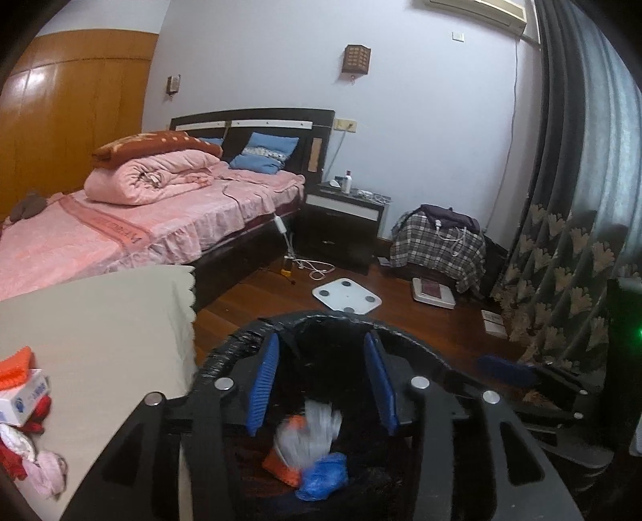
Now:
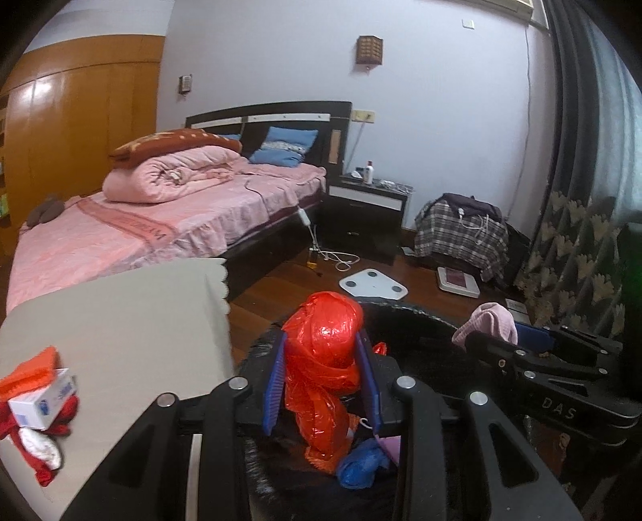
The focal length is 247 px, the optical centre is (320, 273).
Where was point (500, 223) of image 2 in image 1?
[478, 235]
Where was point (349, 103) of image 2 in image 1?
[332, 112]
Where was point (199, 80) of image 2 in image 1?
[187, 81]
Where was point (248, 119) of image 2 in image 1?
[231, 124]
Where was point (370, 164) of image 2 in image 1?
[349, 174]
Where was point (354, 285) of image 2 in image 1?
[328, 294]
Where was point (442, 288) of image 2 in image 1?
[417, 299]
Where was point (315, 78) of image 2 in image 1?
[301, 85]
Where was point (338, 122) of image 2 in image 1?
[319, 131]
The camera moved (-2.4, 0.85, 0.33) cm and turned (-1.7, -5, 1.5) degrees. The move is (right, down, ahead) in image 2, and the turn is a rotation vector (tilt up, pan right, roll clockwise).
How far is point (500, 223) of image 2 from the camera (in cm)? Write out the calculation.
Match in image 1: (478, 235)
Lens distortion: too large to triangulate
Depth by eye ≈ 119.4 cm
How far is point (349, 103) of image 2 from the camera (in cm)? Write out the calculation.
Match in image 1: (332, 112)
Lens distortion: too large to triangulate
Depth by eye ≈ 143.9 cm
